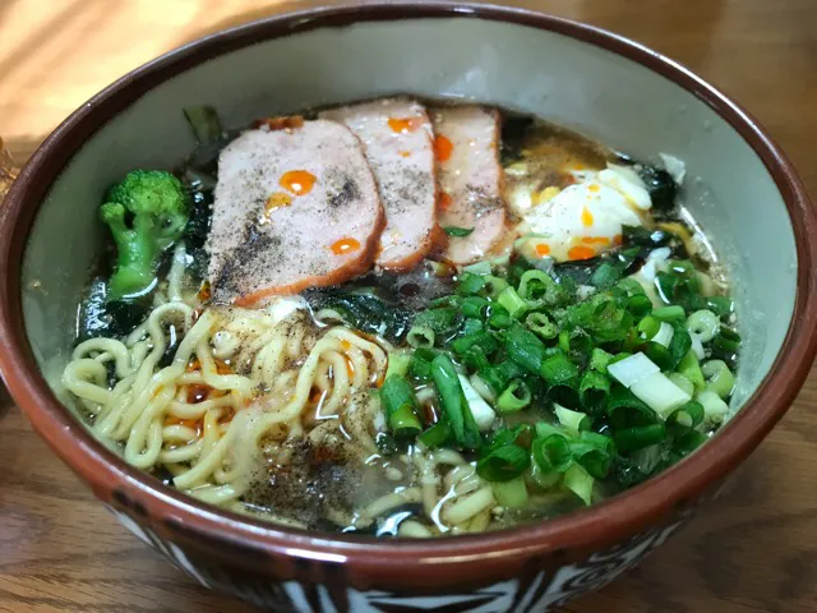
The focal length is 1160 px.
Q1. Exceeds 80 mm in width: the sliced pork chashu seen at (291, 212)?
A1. no

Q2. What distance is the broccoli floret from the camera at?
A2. 305 mm

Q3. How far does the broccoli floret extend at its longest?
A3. 34 mm

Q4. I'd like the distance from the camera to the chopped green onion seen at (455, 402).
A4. 264 mm

